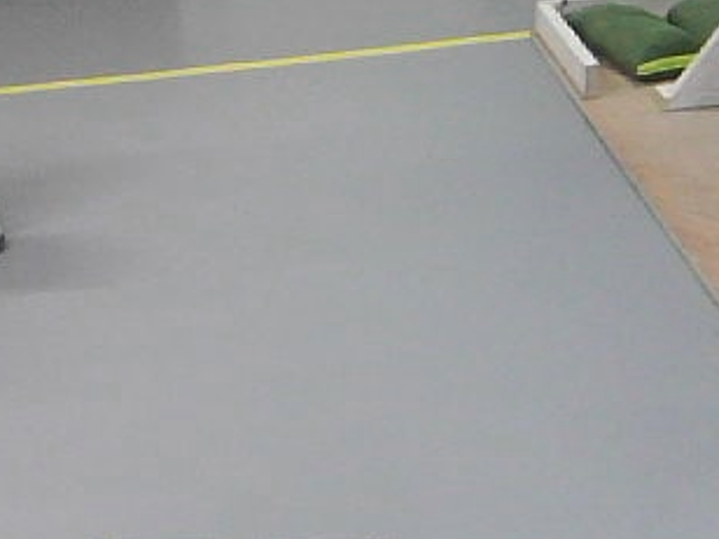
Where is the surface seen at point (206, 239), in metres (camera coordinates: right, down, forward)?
(-0.292, -0.059, 2.195)

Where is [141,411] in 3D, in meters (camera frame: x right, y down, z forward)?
(-0.323, 0.211, 1.687)

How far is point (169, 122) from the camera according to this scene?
2771 millimetres

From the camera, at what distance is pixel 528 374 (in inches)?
67.57

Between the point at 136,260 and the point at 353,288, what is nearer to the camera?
the point at 353,288

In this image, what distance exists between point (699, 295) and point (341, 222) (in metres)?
0.67

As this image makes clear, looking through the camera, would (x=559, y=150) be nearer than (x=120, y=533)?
No

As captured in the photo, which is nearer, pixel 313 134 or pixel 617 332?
pixel 617 332

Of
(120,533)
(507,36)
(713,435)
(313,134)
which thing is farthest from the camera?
(507,36)

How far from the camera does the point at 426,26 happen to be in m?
3.26

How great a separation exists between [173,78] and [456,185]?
108.2 centimetres

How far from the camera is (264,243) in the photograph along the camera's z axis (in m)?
2.16

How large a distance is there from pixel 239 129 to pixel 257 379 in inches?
42.42

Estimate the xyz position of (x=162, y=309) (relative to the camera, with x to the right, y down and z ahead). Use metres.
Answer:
(-0.338, 0.067, 1.960)

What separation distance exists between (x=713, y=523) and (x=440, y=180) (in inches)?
42.81

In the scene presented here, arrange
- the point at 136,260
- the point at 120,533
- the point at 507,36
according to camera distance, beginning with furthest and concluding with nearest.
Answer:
the point at 507,36
the point at 136,260
the point at 120,533

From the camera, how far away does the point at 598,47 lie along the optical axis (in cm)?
283.7

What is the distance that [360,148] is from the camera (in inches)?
99.75

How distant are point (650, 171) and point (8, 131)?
152.2 cm

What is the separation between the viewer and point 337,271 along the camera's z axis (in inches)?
80.24

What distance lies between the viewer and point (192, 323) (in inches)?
75.22

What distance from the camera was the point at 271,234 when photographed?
219.4 cm

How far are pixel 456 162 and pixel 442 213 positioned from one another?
9.69 inches
